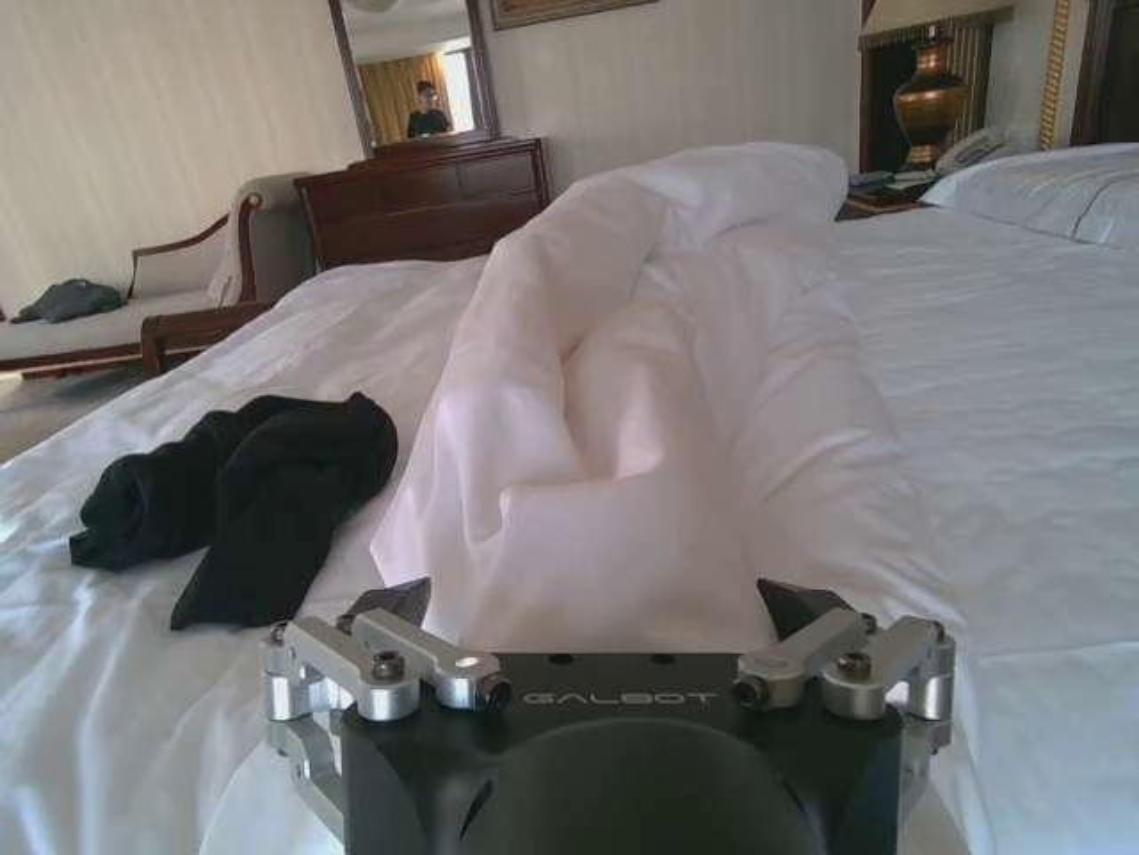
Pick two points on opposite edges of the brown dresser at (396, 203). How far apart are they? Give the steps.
Real span ≈ 112.9 cm
Endpoints: (306, 210), (548, 193)
Apparent span = √((548 − 306)² + (210 − 193)²) = 243 px
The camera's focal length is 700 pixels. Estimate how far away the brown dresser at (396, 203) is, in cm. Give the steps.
Distance = focal length × real span / apparent span = 700 × 112.9 / 243 = 325.2 cm
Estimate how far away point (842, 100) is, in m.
3.387
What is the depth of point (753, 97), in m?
3.401
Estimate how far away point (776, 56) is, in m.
3.326
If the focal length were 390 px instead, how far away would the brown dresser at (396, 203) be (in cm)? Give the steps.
Distance = focal length × real span / apparent span = 390 × 112.9 / 243 = 181.2 cm
